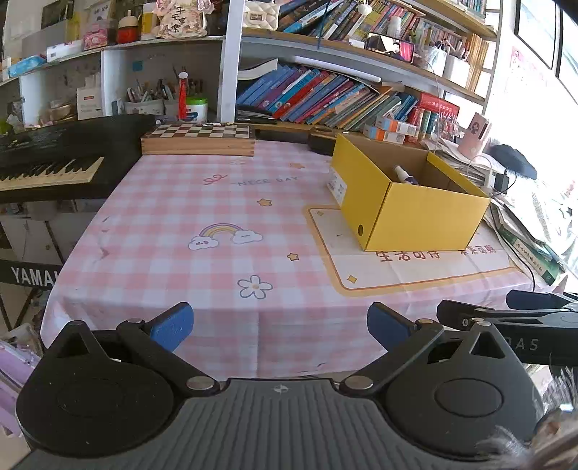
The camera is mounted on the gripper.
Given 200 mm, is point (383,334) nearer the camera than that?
yes
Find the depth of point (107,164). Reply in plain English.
From where the picture was taken, point (107,164) is about 499 mm away.
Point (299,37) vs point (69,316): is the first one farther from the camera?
yes
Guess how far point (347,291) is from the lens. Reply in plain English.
The distance from the camera to point (347,291) comes out to 331 mm.
